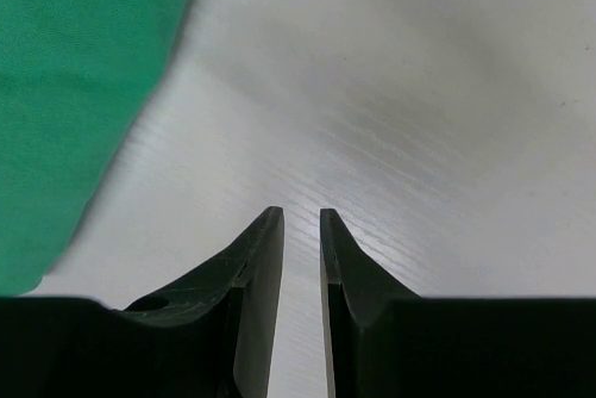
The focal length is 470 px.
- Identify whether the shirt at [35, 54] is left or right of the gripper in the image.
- left
